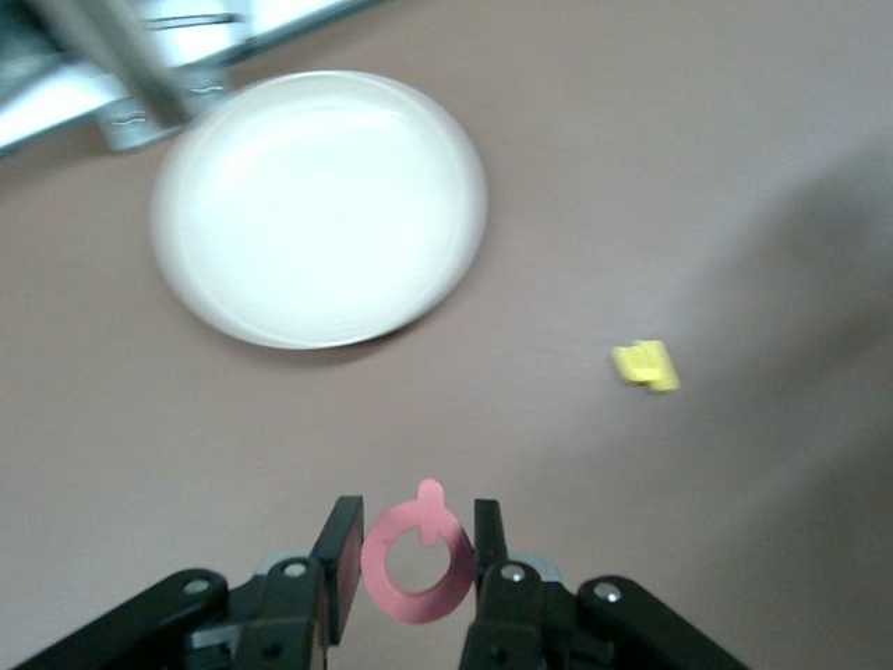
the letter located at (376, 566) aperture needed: 3.1 cm
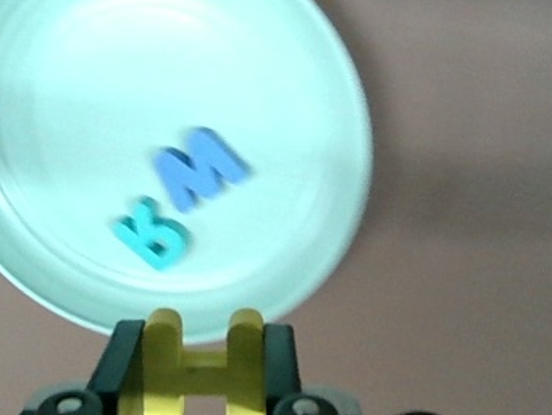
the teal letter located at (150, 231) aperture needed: 3.3 cm
